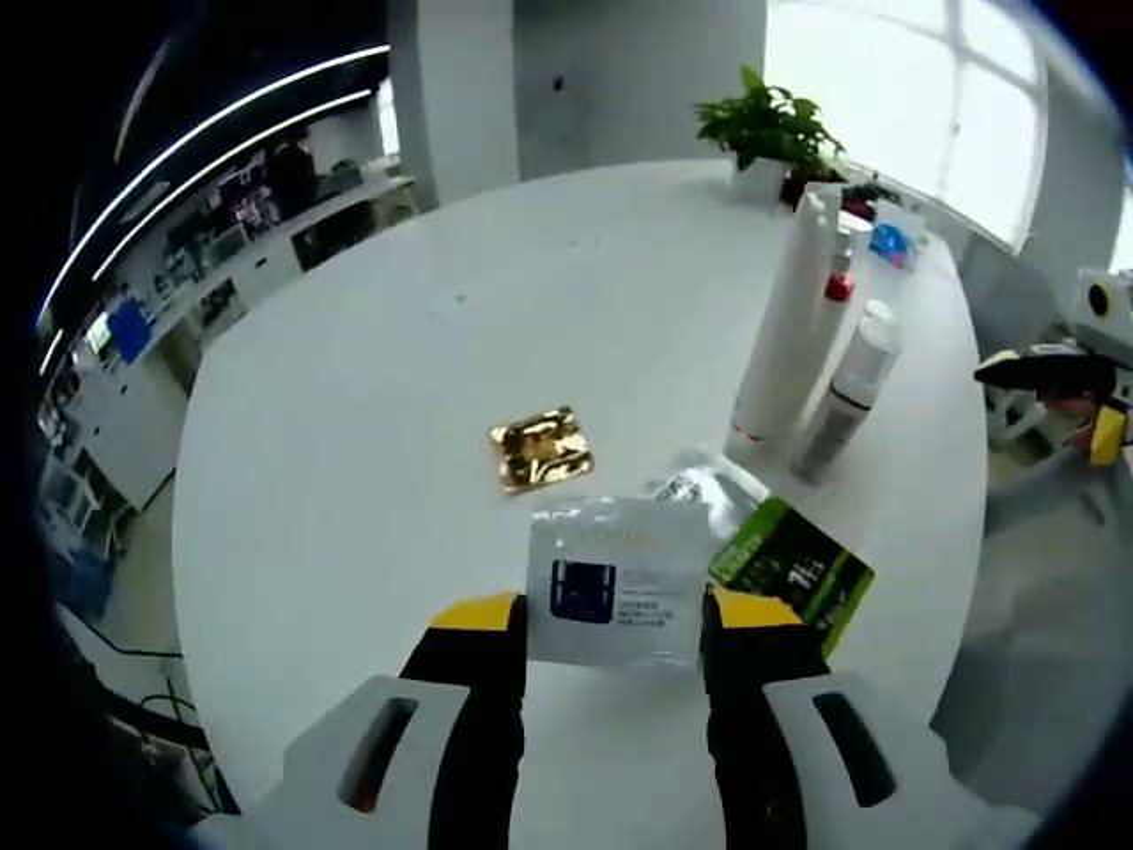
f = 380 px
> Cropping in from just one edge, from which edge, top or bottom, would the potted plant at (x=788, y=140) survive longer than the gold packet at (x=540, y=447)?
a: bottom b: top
a
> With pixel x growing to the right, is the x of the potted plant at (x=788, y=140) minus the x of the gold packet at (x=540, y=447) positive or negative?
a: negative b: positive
b
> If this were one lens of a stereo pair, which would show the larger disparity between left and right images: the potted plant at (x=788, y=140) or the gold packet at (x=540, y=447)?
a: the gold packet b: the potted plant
a
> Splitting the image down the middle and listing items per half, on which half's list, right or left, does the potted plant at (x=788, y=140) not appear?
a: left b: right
a
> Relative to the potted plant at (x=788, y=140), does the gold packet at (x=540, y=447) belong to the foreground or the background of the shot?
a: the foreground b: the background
a
